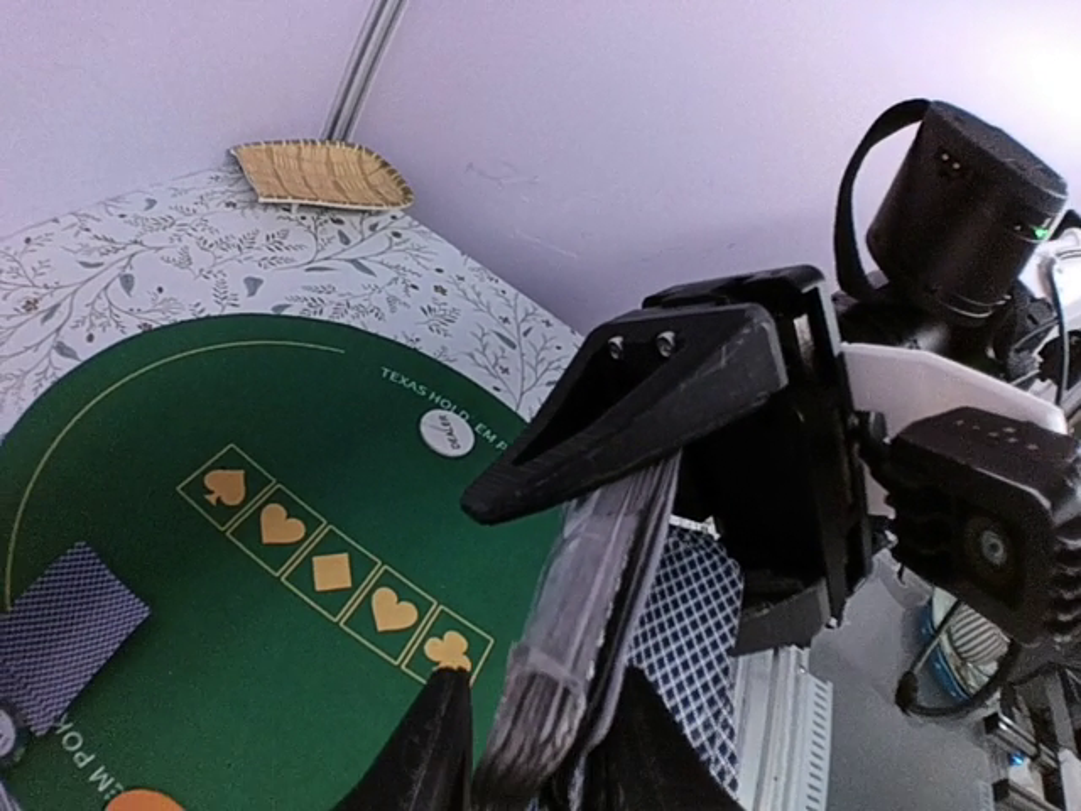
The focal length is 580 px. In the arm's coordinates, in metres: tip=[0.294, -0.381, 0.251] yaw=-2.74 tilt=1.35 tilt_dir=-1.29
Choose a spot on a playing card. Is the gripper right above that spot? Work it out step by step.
Playing card: pixel (73, 617)
Going straight down, the gripper lands at: (537, 689)
Offset right in the picture ≈ -0.157 m
Offset up in the picture ≈ 0.057 m
Picture right, in the arm's axes = (cos(yaw), sin(yaw)) = (cos(-2.74), sin(-2.74)) = (-0.920, -0.391)
Picture up, in the arm's axes = (-sin(yaw), cos(yaw)) = (0.391, -0.920)
Move = offset right * picture right + offset up * picture up = -0.157 * (-0.920, -0.391) + 0.057 * (0.391, -0.920) = (0.167, 0.009) m
Target = tip + move = (0.294, -0.381) + (0.167, 0.009) = (0.461, -0.372) m
Distance to move = sqrt(0.167^2 + 0.009^2) = 0.167 m
Lined up (within 0.02 m)? 0.167 >= 0.02, so no
